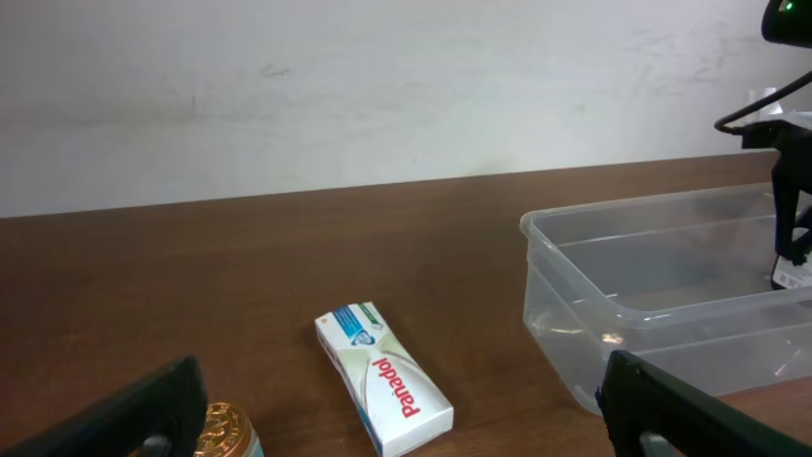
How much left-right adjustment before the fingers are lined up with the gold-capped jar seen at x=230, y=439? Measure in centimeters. Left by 9.0 centimeters.
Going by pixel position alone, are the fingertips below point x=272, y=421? No.
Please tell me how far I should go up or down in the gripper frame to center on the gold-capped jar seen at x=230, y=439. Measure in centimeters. Down by 11.7 centimeters.
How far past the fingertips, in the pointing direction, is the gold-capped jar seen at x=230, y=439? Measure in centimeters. 7.0 centimeters.
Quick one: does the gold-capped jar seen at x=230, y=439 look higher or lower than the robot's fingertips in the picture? Lower.
